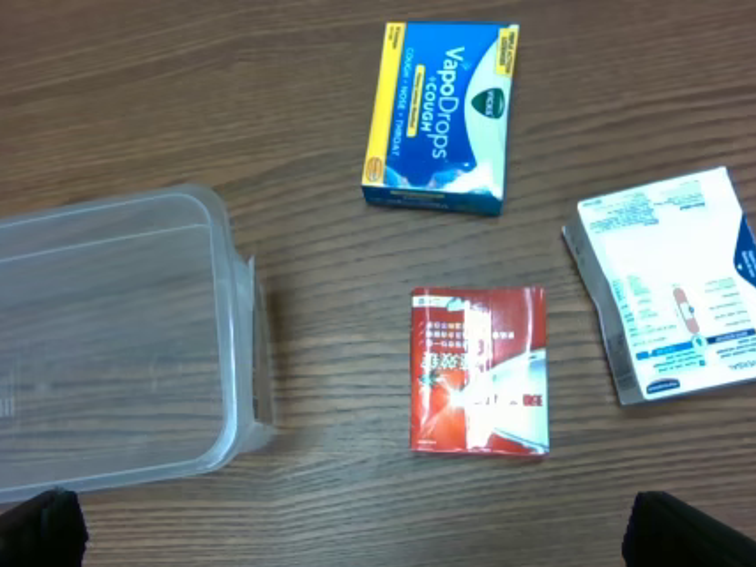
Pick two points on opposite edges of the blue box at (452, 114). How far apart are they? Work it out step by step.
True span ~ 7.6 cm
Endpoints: (376, 107), (506, 119)
Span in pixels = sqrt((506 - 376)**2 + (119 - 107)**2) = 131 px
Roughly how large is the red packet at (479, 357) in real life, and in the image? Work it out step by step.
True span ~ 8.5 cm
Endpoints: (479, 290), (479, 453)
Span in pixels = 453 - 290 = 163 px
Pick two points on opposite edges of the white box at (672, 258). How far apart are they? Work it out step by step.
True span ~ 10.6 cm
Endpoints: (648, 186), (715, 385)
Span in pixels = sqrt((715 - 648)**2 + (385 - 186)**2) = 210 px
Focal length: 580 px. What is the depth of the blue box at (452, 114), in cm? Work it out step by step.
Distance = focal length * true span / span in pixels = 580 * 7.6 / 131 = 33.6 cm
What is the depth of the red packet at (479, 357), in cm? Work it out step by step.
Distance = focal length * true span / span in pixels = 580 * 8.5 / 163 = 30.2 cm
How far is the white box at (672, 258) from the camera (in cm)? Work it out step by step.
Distance = focal length * true span / span in pixels = 580 * 10.6 / 210 = 29.3 cm
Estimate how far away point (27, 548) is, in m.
0.081
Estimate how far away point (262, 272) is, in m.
0.360
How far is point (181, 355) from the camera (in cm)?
35.6
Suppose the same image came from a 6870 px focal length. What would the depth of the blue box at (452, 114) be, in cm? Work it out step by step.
Distance = focal length * true span / span in pixels = 6870 * 7.6 / 131 = 398.6 cm
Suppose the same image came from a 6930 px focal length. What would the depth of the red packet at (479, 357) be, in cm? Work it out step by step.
Distance = focal length * true span / span in pixels = 6930 * 8.5 / 163 = 361.4 cm
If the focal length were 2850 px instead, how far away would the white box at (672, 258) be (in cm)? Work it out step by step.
Distance = focal length * true span / span in pixels = 2850 * 10.6 / 210 = 143.9 cm
